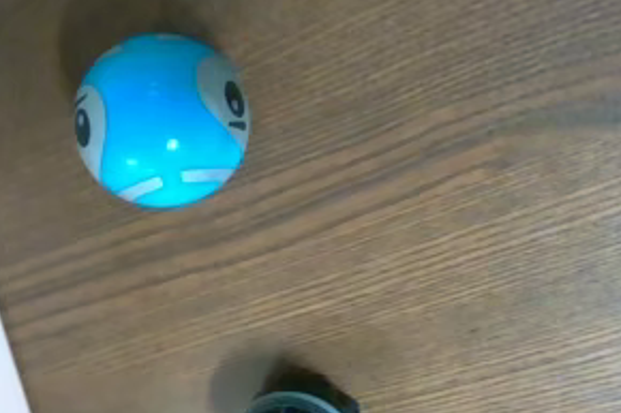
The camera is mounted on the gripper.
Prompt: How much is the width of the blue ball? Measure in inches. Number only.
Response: 2

